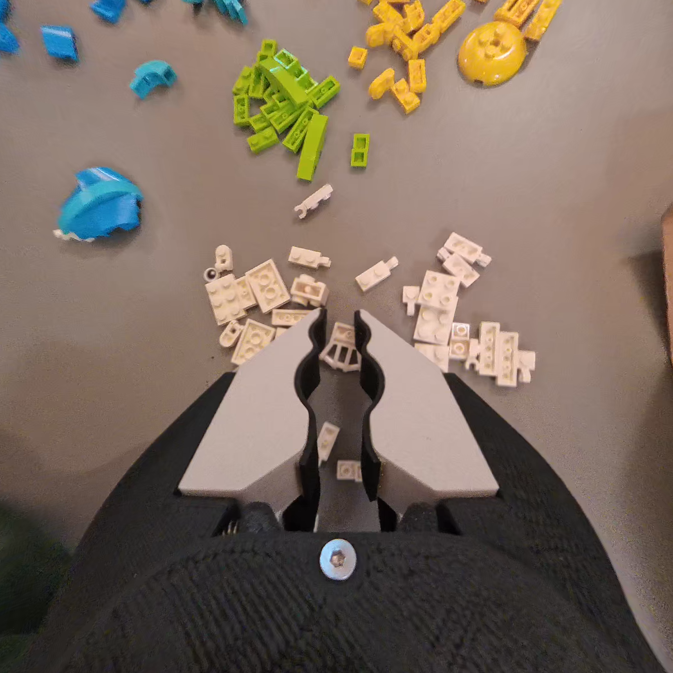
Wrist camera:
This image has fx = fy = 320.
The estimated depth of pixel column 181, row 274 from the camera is 0.18 m.
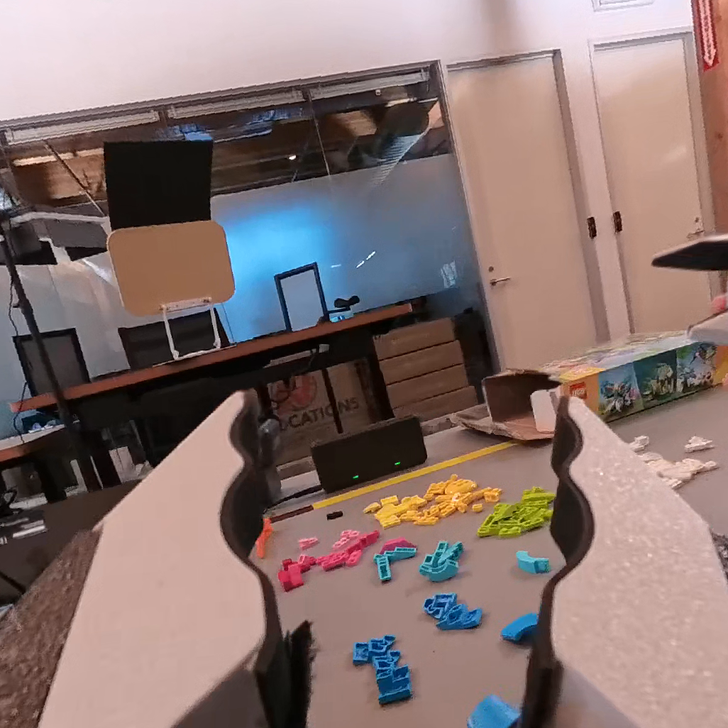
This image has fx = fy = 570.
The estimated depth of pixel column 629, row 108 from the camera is 4.70 m.
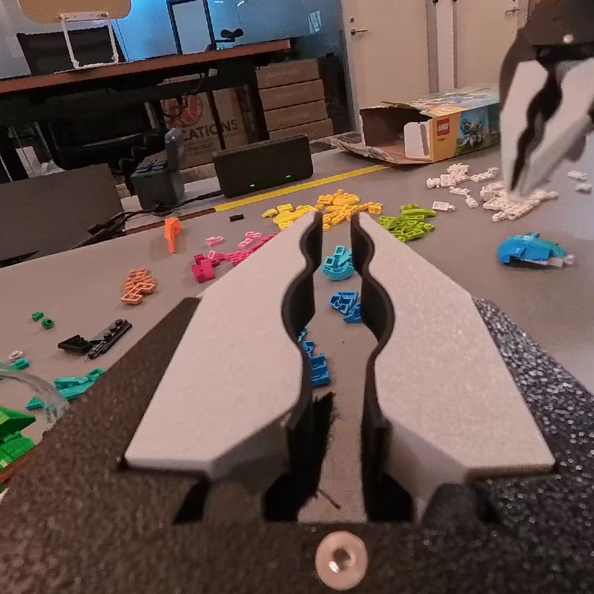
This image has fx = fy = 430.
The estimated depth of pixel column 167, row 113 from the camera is 3.63 m.
